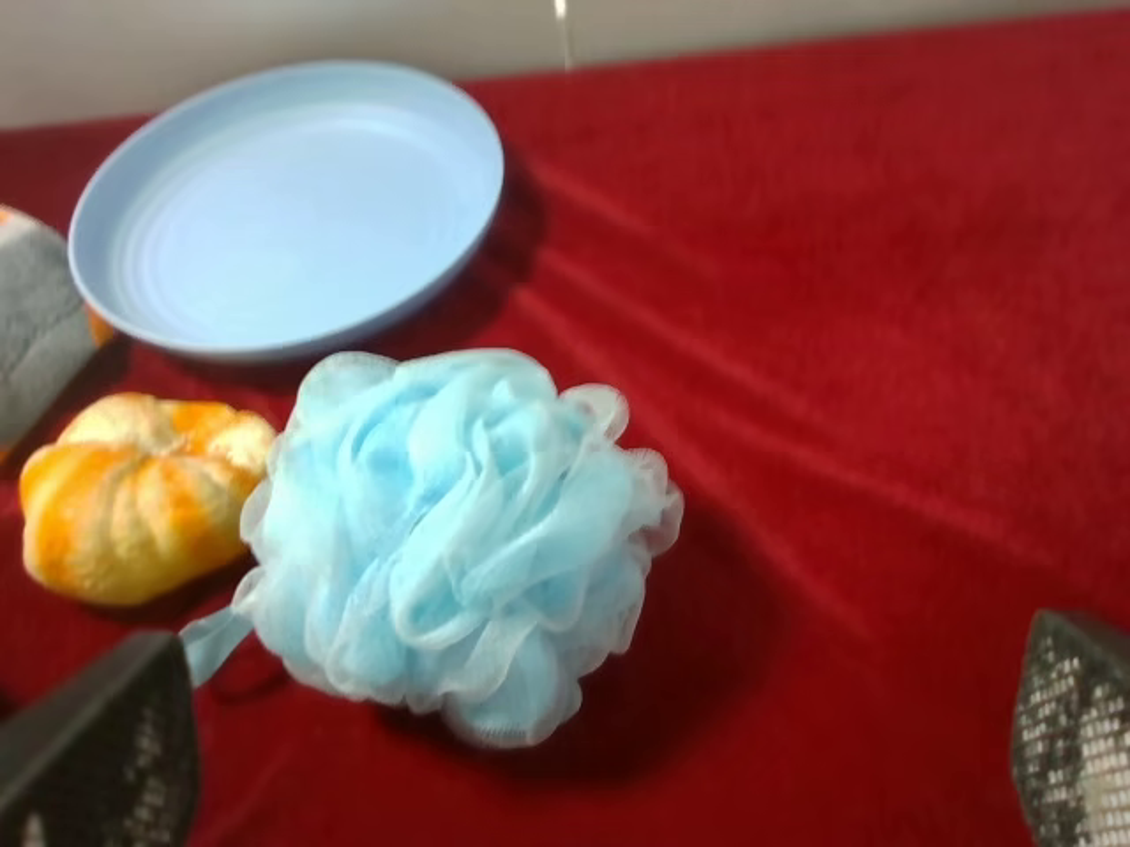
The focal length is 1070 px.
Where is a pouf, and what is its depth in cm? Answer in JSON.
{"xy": [456, 539], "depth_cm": 33.0}
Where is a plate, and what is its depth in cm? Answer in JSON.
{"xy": [292, 202], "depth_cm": 58.9}
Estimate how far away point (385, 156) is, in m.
0.607
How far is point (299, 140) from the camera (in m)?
0.623
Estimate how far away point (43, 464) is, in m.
0.444
